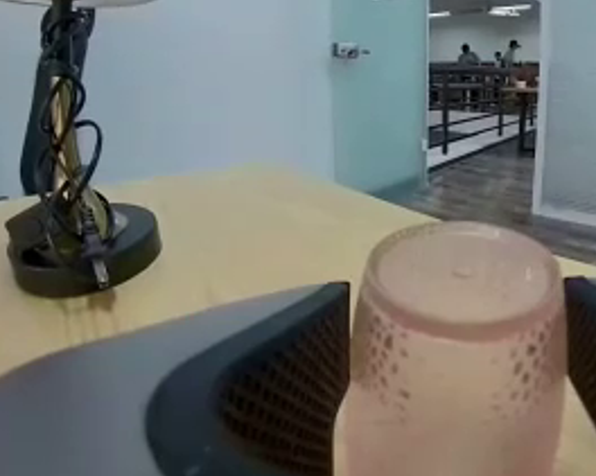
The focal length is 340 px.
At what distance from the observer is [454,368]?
0.092m

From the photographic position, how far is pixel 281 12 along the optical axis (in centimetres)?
145.9

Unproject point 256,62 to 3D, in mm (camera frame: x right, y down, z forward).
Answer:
(-237, -776, 1504)

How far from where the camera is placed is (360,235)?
1.062 ft

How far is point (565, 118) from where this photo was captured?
4.507ft

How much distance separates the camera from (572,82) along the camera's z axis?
1261 millimetres

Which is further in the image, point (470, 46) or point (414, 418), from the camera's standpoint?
point (470, 46)

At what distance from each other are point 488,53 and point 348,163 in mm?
2630

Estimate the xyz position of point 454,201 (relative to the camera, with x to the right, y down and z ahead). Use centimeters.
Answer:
(103.1, -20.4, 216.2)

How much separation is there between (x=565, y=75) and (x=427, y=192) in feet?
4.226

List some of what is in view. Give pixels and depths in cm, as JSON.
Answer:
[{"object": "cup", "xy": [457, 382], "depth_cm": 9.3}, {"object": "figures", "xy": [470, 57], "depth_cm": 315.6}]

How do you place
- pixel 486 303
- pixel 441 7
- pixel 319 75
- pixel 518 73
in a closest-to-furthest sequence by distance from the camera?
pixel 486 303 → pixel 319 75 → pixel 518 73 → pixel 441 7

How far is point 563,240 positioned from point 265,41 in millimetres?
1832

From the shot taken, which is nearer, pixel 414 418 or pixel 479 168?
pixel 414 418

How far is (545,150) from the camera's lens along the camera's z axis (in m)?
1.548

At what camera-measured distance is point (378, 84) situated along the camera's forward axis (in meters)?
1.902

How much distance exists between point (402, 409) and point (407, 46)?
230.2 cm

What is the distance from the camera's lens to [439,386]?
0.314ft
